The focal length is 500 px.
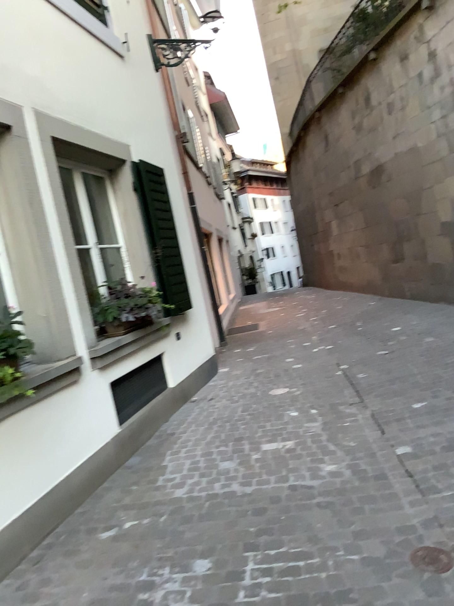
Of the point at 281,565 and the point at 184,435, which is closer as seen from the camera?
the point at 281,565

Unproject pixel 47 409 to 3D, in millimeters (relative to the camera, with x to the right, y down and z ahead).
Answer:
(-1080, 684, 3049)

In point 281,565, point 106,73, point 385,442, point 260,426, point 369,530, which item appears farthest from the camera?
point 106,73

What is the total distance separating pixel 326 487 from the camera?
9.39 ft

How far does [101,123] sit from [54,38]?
0.78m

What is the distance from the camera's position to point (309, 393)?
4.69m

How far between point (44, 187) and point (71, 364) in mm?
1204

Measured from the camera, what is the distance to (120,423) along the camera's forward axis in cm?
393

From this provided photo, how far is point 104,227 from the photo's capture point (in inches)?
177

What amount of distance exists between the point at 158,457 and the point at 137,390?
81 centimetres

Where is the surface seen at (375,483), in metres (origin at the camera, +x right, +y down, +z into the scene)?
(0.84, 1.04, 2.82)

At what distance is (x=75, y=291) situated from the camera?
377cm

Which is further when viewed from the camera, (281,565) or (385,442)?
(385,442)

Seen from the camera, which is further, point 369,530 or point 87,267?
point 87,267

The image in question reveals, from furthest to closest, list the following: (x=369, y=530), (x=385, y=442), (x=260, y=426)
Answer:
(x=260, y=426)
(x=385, y=442)
(x=369, y=530)

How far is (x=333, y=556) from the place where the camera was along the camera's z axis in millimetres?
2234

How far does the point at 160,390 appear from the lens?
477 cm

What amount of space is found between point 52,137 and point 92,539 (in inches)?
107

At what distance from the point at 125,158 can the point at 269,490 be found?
337 centimetres

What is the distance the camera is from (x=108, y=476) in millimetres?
3492

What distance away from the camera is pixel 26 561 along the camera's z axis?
2.57m

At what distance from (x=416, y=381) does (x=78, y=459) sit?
2867 mm

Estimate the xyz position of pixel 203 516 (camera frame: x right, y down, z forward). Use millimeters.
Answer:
(-123, 1197, 2748)
